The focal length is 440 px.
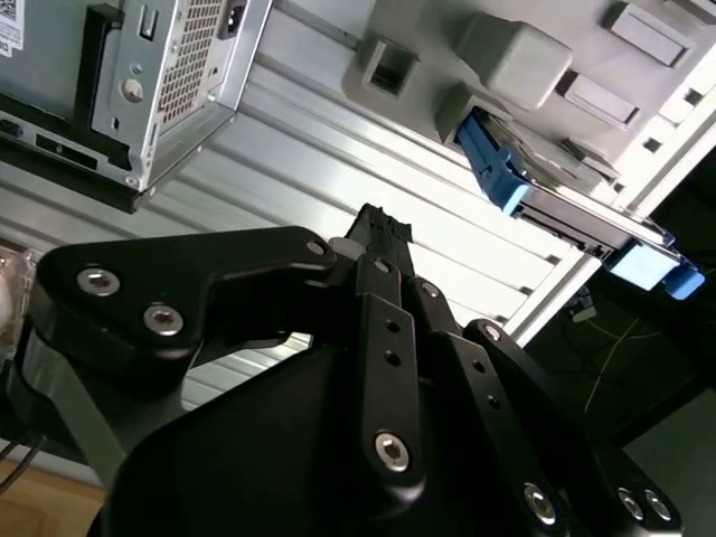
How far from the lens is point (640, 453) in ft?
5.594

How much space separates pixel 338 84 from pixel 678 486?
191.7 centimetres

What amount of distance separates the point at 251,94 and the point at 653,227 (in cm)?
28.4

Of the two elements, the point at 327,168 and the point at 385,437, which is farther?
the point at 327,168

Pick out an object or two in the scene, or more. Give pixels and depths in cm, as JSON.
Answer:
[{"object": "disk", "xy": [565, 206], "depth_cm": 21.0}]

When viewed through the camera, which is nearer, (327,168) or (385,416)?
(385,416)

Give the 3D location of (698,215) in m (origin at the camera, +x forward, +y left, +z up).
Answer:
(1.213, -0.949, 0.141)

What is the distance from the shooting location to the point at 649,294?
136.4cm

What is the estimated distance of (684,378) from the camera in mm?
1558

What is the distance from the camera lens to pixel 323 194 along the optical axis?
0.380 meters

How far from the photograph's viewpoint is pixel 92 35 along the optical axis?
166 millimetres

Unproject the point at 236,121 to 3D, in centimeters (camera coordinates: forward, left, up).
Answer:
(34.9, 9.5, 11.5)

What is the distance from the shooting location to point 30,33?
0.177 metres

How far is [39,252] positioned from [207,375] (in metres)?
0.212

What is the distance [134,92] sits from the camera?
6.88 inches

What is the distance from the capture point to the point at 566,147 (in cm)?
33.3

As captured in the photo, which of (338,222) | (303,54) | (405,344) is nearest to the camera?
(405,344)

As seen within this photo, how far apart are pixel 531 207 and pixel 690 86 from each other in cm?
21.9
